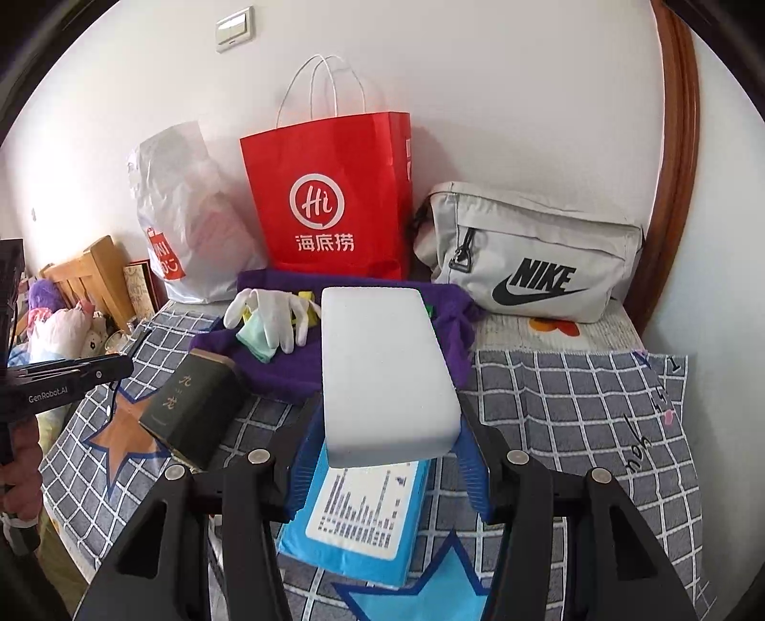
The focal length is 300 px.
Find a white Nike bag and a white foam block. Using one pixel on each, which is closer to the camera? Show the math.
White Nike bag: at (527, 255), depth ≈ 34.9 cm
White foam block: at (391, 406), depth ≈ 9.6 cm
Compare the depths: 9.6 < 34.9
Closer: white foam block
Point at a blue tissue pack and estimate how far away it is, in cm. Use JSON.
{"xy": [357, 522], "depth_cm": 16.7}
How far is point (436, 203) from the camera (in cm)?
37.5
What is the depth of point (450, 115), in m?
0.37
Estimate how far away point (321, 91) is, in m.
0.36
